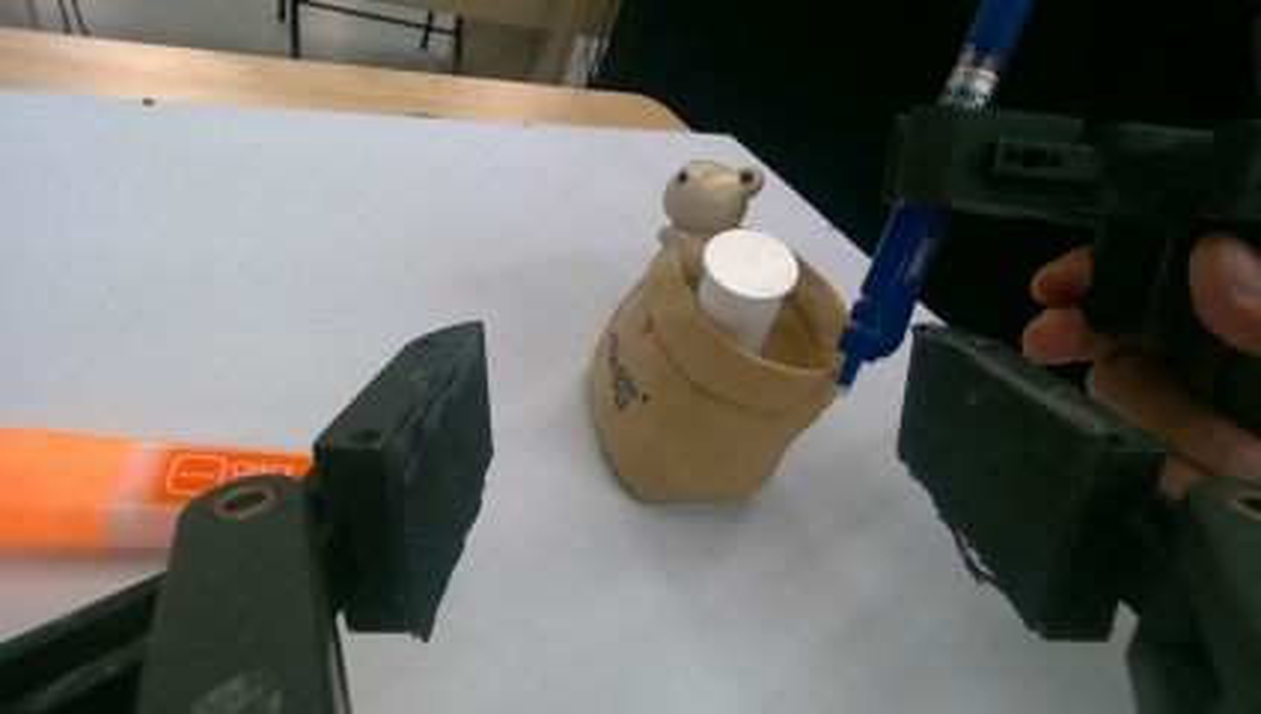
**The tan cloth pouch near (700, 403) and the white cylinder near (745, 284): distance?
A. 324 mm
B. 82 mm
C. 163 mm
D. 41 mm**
D. 41 mm

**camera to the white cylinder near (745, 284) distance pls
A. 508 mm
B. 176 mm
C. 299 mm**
B. 176 mm

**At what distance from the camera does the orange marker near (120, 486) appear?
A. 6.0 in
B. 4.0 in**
A. 6.0 in

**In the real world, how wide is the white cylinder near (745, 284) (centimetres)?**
2.4 cm

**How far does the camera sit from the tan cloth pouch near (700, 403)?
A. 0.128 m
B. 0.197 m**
B. 0.197 m

